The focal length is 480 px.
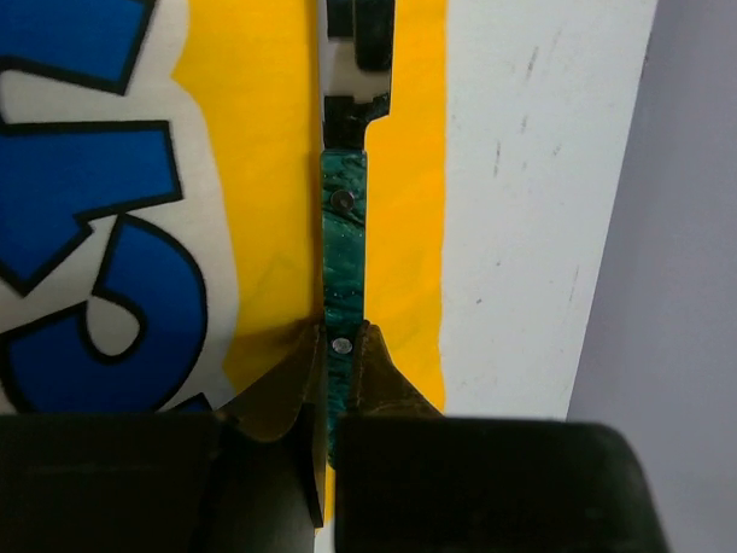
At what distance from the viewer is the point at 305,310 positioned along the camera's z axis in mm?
141

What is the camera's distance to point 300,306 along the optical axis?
0.139 metres

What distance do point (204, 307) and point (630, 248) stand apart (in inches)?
15.31

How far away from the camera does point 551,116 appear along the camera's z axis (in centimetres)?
23.3

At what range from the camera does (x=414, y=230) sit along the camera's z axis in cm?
17.0

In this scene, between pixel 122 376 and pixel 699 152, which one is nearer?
pixel 122 376

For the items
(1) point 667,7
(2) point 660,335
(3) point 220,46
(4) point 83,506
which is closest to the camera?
(4) point 83,506

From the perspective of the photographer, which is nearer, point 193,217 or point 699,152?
point 193,217

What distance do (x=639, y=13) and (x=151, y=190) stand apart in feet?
1.012

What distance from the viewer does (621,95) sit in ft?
0.982

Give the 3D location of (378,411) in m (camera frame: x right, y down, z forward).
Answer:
(0.002, 0.022, 0.079)

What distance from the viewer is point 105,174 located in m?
0.089

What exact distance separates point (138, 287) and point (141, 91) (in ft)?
0.130

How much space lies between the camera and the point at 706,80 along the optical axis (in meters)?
0.329

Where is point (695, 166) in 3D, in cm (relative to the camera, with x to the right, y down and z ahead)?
(24.2, -8.2, 35.1)

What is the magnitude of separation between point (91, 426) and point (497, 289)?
8.97 inches

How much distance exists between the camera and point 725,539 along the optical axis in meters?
0.449

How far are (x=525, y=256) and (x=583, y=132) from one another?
8.1 cm

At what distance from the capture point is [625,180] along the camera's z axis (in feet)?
1.252

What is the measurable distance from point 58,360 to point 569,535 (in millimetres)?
97

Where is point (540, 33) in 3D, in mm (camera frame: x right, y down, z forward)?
(73, -103, 202)

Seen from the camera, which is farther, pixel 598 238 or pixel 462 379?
pixel 598 238

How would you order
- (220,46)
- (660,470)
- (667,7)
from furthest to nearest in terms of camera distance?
1. (660,470)
2. (667,7)
3. (220,46)
